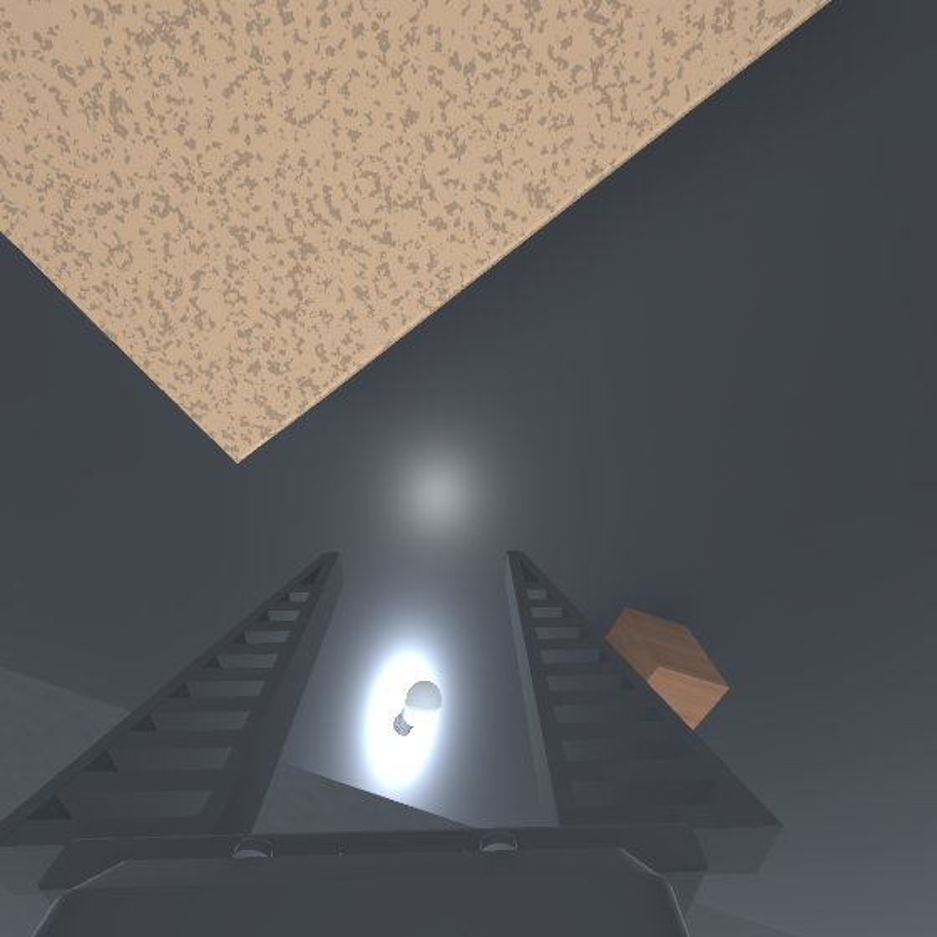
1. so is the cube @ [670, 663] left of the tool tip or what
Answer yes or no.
No
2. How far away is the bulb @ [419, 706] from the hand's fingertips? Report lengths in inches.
My estimate: 5 in.
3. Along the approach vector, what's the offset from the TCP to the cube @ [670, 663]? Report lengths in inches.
About 1 in.
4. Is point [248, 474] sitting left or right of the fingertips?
Left for point [248, 474].
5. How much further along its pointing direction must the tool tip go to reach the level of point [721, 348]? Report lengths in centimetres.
About 6 cm, forward only.
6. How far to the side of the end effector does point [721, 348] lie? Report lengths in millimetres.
That's 124 mm to the right.
